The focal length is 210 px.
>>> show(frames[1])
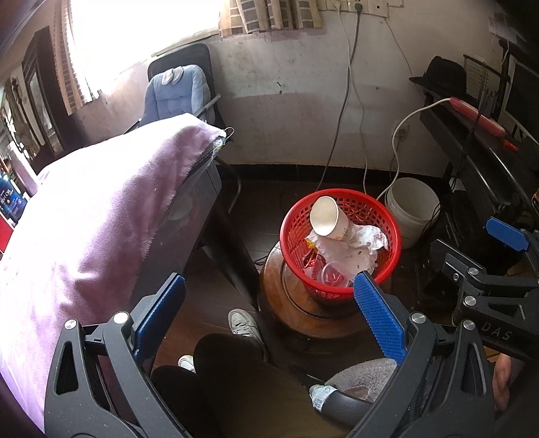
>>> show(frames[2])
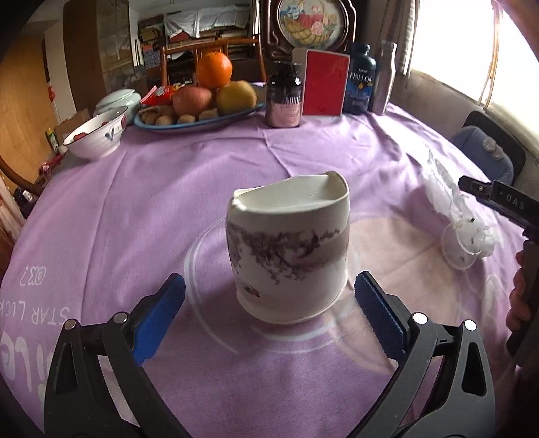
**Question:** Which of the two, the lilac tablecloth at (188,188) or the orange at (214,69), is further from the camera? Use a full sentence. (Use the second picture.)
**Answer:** Comparing the lilac tablecloth at (188,188) with the orange at (214,69), the object at greater depth is the orange.

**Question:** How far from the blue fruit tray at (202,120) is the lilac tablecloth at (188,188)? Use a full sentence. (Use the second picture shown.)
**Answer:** The straight-line distance between the lilac tablecloth at (188,188) and the blue fruit tray at (202,120) is 17.2 cm.

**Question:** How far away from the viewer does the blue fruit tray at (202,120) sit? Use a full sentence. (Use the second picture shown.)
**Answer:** The distance from the camera to the blue fruit tray at (202,120) is 31.9 cm.

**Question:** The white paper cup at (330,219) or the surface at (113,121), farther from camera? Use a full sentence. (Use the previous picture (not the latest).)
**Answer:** Checking the white paper cup at (330,219) against the surface at (113,121), the farther from the camera turns out to be the surface at (113,121).

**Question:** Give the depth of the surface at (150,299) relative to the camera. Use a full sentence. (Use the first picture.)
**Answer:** The depth of the surface at (150,299) is 7.9 cm.

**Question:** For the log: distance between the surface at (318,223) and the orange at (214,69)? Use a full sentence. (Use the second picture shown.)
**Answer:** Taking depth into account, the surface at (318,223) and the orange at (214,69) are 35.6 cm apart.

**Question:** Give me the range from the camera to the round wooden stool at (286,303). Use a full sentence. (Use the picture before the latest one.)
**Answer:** Seen from the camera, the round wooden stool at (286,303) lies at a depth of 44.2 cm.

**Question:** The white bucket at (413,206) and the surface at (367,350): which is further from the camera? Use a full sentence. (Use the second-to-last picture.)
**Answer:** Seen from the camera, of the white bucket at (413,206) and the surface at (367,350) the further one is the white bucket at (413,206).

